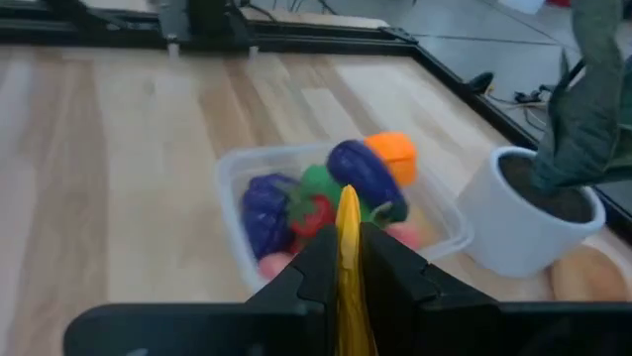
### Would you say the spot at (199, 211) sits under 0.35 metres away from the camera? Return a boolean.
true

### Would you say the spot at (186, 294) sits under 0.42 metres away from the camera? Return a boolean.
true

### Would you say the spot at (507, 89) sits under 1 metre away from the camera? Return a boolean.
false

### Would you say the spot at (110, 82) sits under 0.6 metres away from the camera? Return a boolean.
true

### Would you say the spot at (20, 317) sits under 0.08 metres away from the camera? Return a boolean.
false

